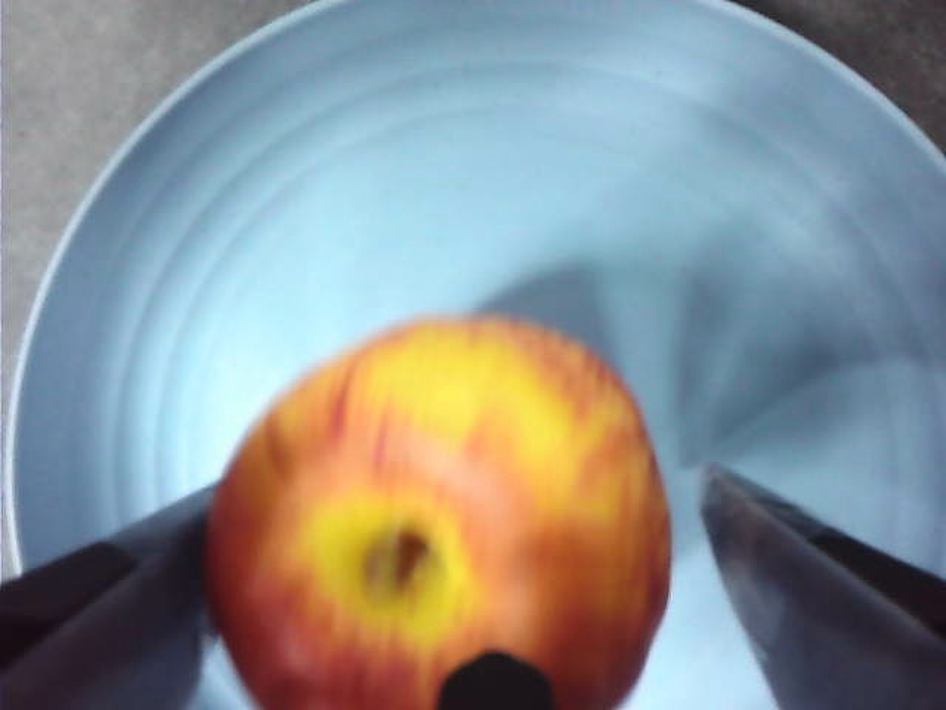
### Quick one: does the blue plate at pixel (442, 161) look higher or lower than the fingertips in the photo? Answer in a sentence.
The blue plate at pixel (442, 161) is higher in the photo.

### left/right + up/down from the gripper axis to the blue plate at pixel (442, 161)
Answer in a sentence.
Aligning the claw with the blue plate at pixel (442, 161) in the end effector's frame takes 0.009m left and 0.059m up.

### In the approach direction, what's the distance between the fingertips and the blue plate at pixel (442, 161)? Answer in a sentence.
Measured along the approach axis, the fingertips are short of the blue plate at pixel (442, 161) by 0.033m.

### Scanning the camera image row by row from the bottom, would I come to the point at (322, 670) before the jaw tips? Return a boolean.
True.

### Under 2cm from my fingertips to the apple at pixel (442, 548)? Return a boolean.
false

